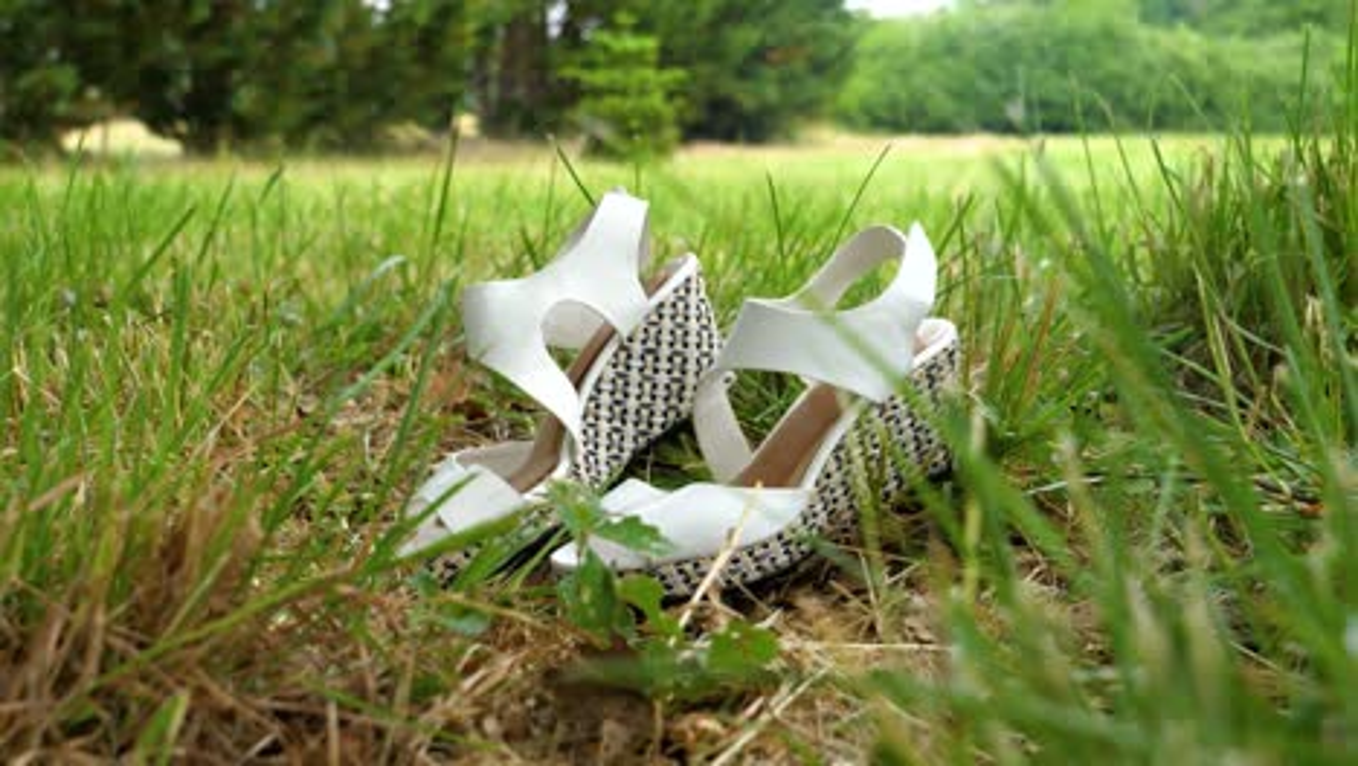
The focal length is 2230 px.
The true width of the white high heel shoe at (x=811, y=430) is 10.6 cm.
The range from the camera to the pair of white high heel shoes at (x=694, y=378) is 121.5 cm.
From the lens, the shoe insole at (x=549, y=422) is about 118.1 cm away.
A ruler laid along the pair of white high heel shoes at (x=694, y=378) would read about 28.6 cm.
